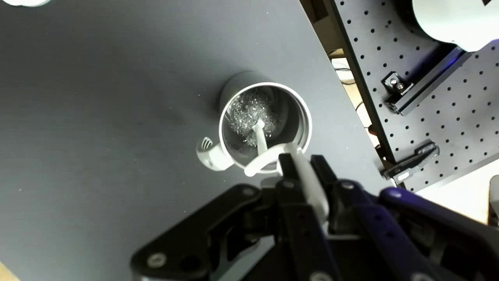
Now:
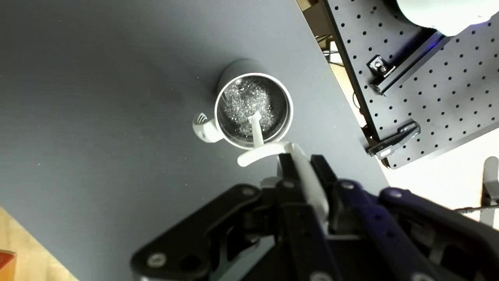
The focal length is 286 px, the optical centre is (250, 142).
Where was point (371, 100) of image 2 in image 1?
[386, 120]
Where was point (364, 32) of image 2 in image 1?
[378, 48]
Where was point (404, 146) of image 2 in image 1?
[421, 169]
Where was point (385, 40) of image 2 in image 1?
[400, 56]
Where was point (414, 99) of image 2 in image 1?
[432, 118]
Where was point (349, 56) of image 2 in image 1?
[362, 72]
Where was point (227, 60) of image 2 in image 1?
[230, 73]
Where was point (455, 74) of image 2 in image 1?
[474, 92]
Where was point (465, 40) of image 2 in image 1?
[484, 57]
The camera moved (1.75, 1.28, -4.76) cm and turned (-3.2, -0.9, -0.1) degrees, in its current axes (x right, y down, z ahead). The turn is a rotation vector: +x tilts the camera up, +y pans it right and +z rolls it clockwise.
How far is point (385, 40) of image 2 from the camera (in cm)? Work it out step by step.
Match in image 1: (400, 56)
Lens distortion: small
Without the rotation = (400, 56) rotated by (3.2, 0.9, 0.1) degrees = (409, 38)
Disparity in x = 409 - 385 = 24 px
Pixels from centre = 409 - 250 = 159 px
Depth = (focal length * move right - pixels from centre * move ahead) / disparity = (286 * 1.75 - 159 * (-4.76)) / 24 = (500.5 - (-756.84)) / 24 = 1257.34 / 24 = 52.4 cm
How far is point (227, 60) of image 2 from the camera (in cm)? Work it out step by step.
Match in image 1: (230, 73)
Lens distortion: small
Without the rotation = (230, 73) rotated by (3.2, 0.9, 0.1) degrees = (234, 56)
Disparity in x = 234 - 227 = 7 px, too small to triangulate
Depth by eye: about 50.9 cm
